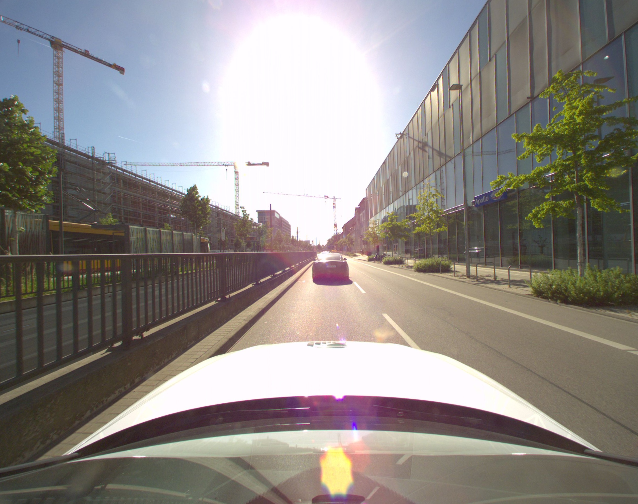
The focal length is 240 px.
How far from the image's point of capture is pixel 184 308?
372 cm

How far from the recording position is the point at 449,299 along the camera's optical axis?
7.40 metres

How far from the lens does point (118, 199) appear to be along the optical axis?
183 feet

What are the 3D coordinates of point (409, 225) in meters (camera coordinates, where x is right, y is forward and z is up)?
(11.21, 30.97, 3.20)

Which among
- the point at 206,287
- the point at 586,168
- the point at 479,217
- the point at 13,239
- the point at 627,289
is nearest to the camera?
the point at 206,287

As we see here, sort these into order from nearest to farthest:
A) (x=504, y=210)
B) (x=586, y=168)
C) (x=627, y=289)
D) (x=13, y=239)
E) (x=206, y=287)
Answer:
(x=206, y=287), (x=627, y=289), (x=13, y=239), (x=586, y=168), (x=504, y=210)

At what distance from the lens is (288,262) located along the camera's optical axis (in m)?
13.7

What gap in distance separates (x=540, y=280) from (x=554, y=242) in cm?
608

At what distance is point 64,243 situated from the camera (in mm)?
9653

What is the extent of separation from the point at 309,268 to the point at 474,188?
14.3 metres

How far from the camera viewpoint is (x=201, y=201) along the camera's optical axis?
1738cm

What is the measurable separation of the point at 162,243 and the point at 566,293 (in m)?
19.1

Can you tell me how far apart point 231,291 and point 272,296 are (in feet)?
6.77

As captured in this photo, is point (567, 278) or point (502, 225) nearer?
point (567, 278)

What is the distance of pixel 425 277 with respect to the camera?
1314 cm

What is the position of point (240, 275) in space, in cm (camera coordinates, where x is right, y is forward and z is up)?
(-213, 616, -64)

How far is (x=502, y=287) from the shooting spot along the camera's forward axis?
9374 millimetres

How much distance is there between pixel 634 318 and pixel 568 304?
1.35 m

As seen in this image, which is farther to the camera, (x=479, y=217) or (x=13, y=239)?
(x=479, y=217)

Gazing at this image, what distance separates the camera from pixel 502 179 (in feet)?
27.9

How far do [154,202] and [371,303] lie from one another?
2933 inches

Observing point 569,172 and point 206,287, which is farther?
point 569,172

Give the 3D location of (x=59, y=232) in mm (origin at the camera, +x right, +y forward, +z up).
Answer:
(-10424, 9437, 690)
